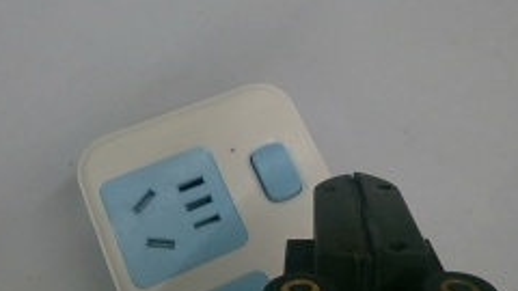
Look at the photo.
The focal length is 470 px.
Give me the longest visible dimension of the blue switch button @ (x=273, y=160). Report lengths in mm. Around 18 mm.
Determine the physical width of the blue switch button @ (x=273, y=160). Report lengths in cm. Around 1.2 cm.
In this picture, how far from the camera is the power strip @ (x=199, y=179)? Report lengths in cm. Around 14.3 cm.
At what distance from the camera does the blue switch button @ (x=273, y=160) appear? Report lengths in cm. Around 14.7 cm.
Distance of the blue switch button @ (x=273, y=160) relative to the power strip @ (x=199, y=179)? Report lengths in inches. Around 0.9 in.
